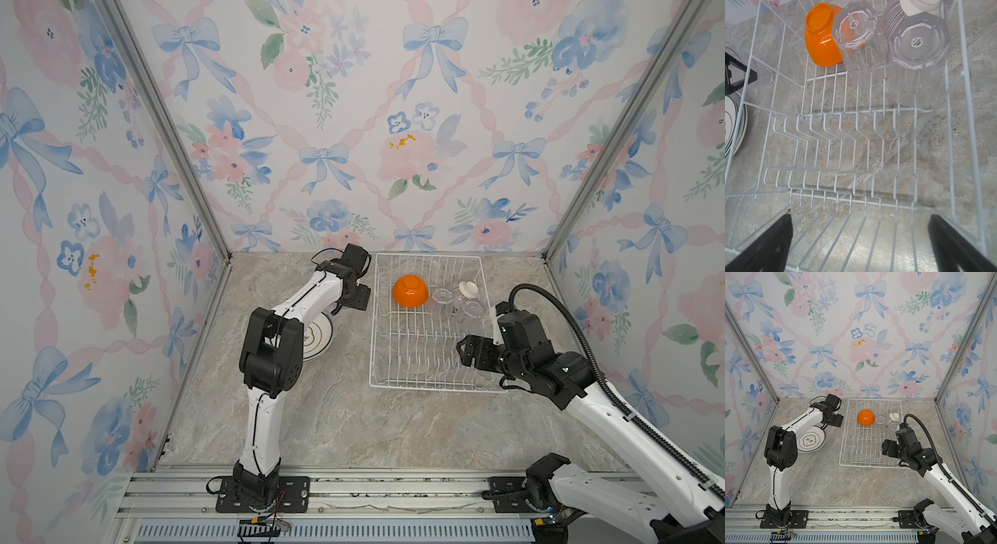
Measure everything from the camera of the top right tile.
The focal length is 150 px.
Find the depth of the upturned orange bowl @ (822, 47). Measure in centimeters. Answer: Around 29.2 cm
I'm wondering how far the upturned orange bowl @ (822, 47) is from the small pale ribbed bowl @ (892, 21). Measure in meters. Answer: Around 0.135 m
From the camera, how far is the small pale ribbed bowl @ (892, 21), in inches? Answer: Around 9.5 in
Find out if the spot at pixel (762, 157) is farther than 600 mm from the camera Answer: No
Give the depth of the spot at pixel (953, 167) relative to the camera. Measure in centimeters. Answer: Around 23.7 cm
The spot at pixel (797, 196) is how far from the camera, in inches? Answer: Around 12.5 in
